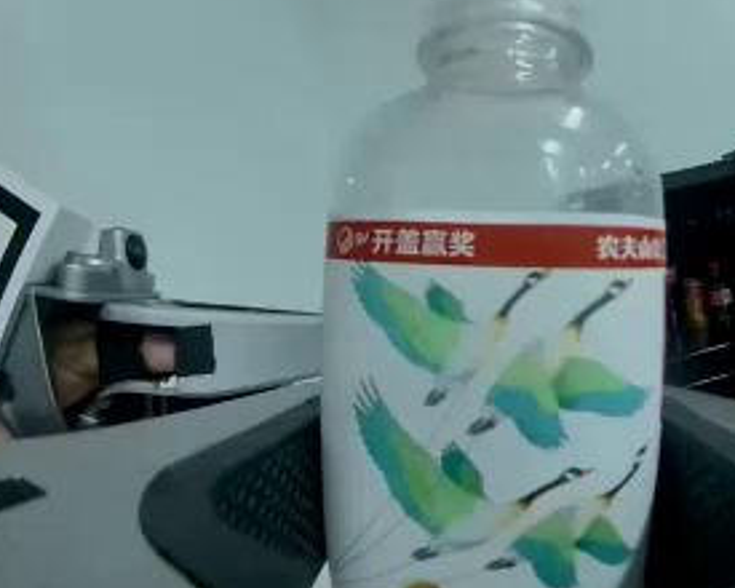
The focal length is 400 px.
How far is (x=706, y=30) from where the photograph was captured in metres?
0.688

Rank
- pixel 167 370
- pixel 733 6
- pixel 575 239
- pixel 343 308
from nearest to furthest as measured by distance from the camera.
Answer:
pixel 575 239 → pixel 343 308 → pixel 167 370 → pixel 733 6

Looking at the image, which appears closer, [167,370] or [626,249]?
[626,249]

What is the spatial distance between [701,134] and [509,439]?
1200mm

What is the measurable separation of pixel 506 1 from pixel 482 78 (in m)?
0.020

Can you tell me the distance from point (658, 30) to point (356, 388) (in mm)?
1259

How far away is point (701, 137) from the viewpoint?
786 mm

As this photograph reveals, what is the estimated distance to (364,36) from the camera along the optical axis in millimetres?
1090

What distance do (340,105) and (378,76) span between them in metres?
0.147

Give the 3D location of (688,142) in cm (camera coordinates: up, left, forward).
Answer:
(37.3, -85.7, 80.7)

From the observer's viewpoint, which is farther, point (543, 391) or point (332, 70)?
point (332, 70)

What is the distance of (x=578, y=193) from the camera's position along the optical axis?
0.216ft

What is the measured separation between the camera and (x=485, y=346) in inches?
2.77

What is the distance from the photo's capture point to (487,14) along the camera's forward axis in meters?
0.073

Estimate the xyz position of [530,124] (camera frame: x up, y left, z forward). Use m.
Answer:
(0.033, -0.031, 0.070)

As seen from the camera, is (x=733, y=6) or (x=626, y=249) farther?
(x=733, y=6)

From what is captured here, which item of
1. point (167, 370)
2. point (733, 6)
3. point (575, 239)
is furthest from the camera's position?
point (733, 6)

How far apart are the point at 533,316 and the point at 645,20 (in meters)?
1.244

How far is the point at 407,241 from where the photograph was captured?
7.5 cm

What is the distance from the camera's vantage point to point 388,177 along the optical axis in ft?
0.267

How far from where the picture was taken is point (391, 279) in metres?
0.077

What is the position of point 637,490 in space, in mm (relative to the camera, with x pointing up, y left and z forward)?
(-44, -51, 72)

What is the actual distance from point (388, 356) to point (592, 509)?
0.050m
